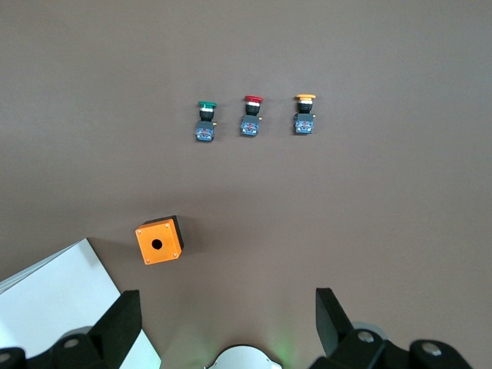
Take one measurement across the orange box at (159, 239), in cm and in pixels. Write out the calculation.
Physical size: about 8.7 cm
Edges: (154, 220), (165, 261)
Size in the image = sqrt((165 - 154)^2 + (261 - 220)^2) = 42 px
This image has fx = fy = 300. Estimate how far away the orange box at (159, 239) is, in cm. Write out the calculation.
Depth = focal length * physical size / size in the image = 300 * 8.7 / 42 = 62.1 cm
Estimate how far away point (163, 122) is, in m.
0.625
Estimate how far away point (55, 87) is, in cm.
61.1
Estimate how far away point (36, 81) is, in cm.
60.9
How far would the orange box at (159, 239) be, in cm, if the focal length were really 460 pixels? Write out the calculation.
Depth = focal length * physical size / size in the image = 460 * 8.7 / 42 = 95.3 cm
